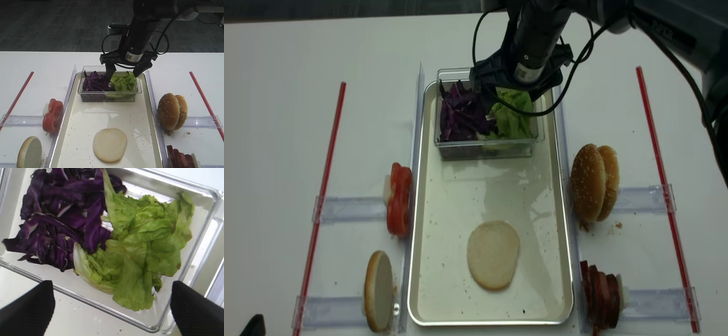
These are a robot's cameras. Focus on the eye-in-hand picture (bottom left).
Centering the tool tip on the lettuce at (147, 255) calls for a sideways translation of 3.4 cm right.
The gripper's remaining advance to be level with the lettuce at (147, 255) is 5.5 cm.
